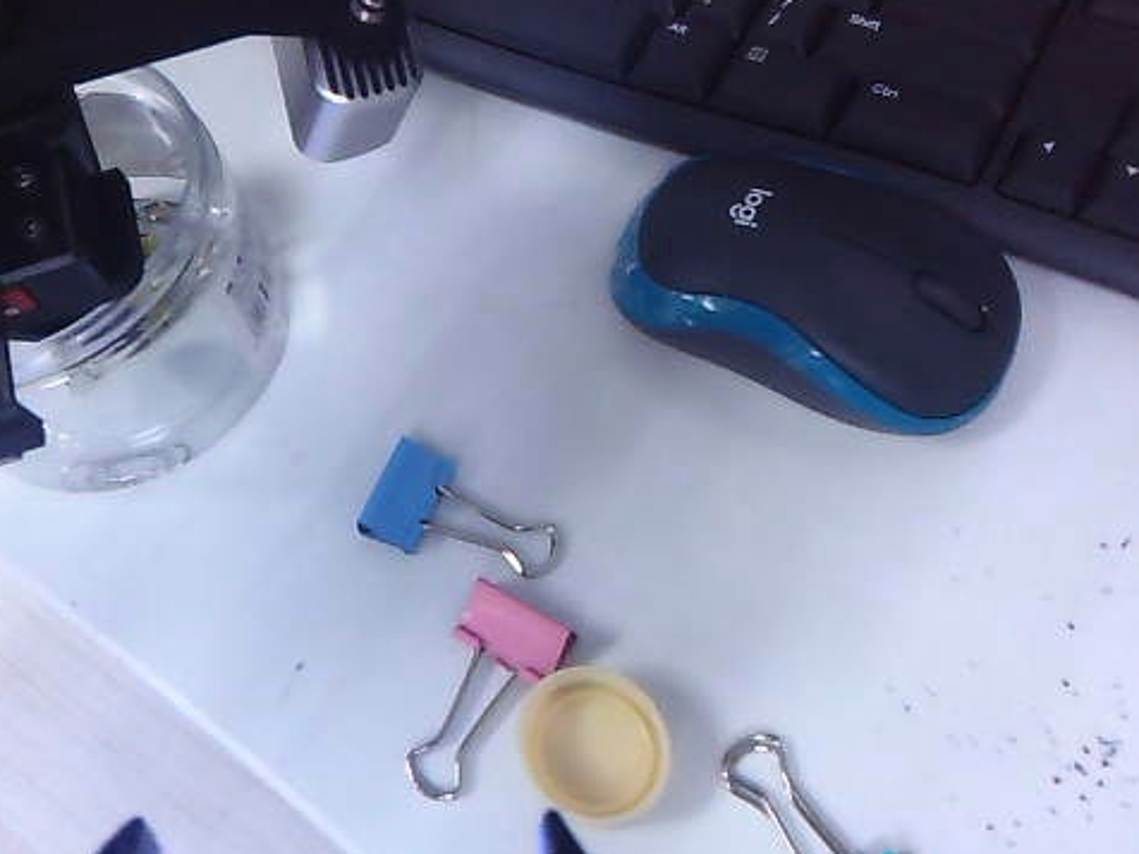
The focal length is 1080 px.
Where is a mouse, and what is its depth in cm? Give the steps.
Position in the image: (843, 290)
Endpoints: (630, 220), (1011, 354)
Span in the image = sqrt((1011 - 630)^2 + (354 - 220)^2) = 404 px
True span: about 9.5 cm
Distance from the camera = focal length * true span / span in the image = 1080 * 9.5 / 404 = 25.4 cm
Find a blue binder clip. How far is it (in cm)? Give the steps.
Position in the image: (407, 493)
Endpoints: (379, 482), (548, 566)
Span in the image = sqrt((548 - 379)^2 + (566 - 482)^2) = 189 px
True span: about 4.7 cm
Distance from the camera = focal length * true span / span in the image = 1080 * 4.7 / 189 = 26.9 cm
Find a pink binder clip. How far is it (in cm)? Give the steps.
Position in the image: (525, 642)
Endpoints: (437, 799), (527, 607)
Span in the image = sqrt((527 - 437)^2 + (799 - 607)^2) = 212 px
True span: about 4.8 cm
Distance from the camera = focal length * true span / span in the image = 1080 * 4.8 / 212 = 24.5 cm
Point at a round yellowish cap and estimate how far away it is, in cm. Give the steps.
Position in the image: (594, 733)
Endpoints: (594, 668), (594, 819)
Span in the image = 819 - 668 = 151 px
True span: about 3.1 cm
Distance from the camera = focal length * true span / span in the image = 1080 * 3.1 / 151 = 22.2 cm
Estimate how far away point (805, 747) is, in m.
0.24
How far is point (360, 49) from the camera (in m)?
0.20
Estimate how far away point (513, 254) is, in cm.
30.8
